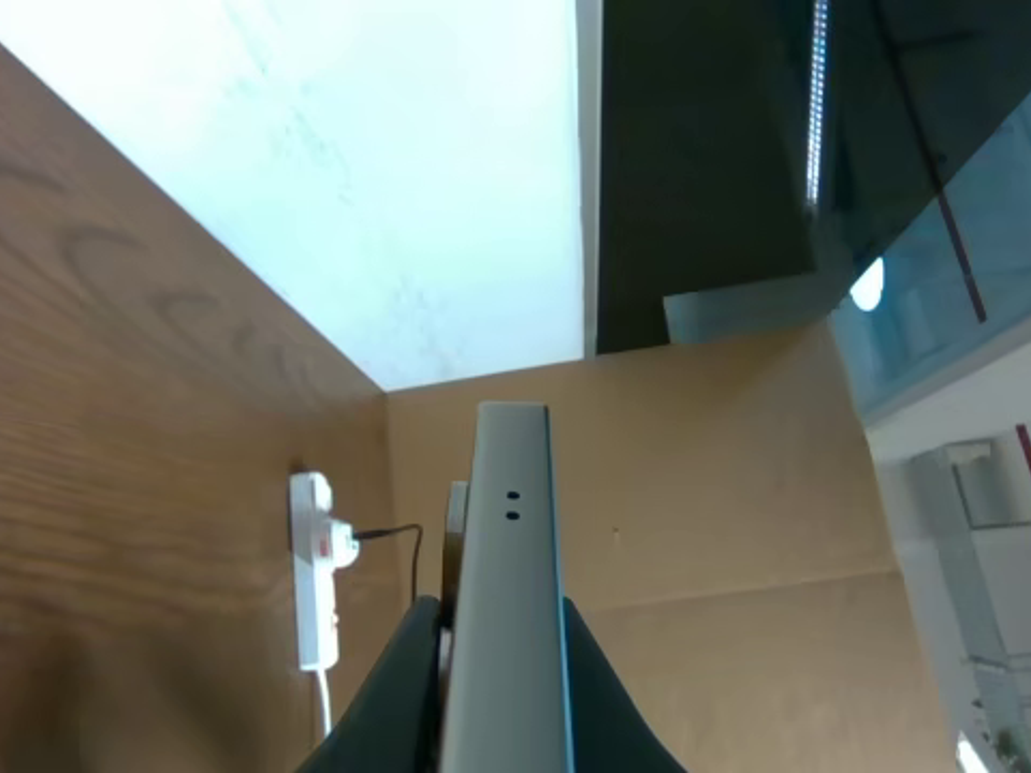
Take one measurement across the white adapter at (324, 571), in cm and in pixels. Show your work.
Physical size ≈ 20.0 cm
Endpoints: (324, 479), (324, 668)
Size in pixels = 668 - 479 = 189 px
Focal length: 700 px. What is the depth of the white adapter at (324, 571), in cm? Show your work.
Depth = focal length × physical size / size in pixels = 700 × 20.0 / 189 = 74.1 cm
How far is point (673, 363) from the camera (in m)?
1.165
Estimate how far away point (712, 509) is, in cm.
109.0
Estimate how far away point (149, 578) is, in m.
0.492
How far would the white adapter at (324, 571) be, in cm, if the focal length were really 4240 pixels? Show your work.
Depth = focal length × physical size / size in pixels = 4240 × 20.0 / 189 = 448.7 cm
